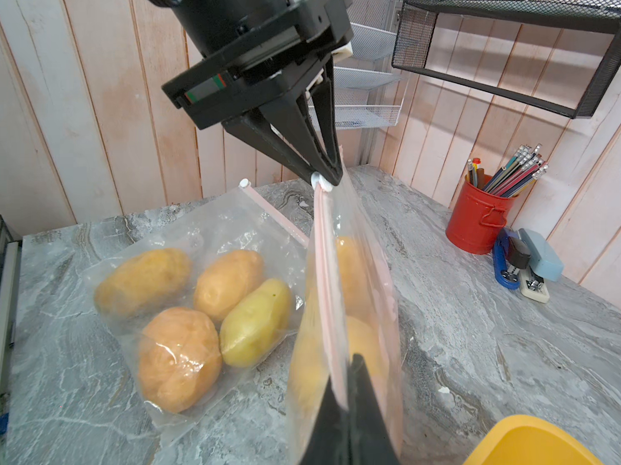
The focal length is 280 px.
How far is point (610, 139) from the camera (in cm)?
46.2
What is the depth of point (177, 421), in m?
0.25
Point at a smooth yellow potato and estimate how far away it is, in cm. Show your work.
Location: (154, 274)
Edge pixels: (131, 258), (153, 307)
Size in pixels = √((153 - 131)² + (307 - 258)²) = 54 px
Physical size ≈ 5.7 cm
Distance from the camera = focal length × physical size / size in pixels = 280 × 5.7 / 54 = 29.6 cm
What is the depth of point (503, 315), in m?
0.42
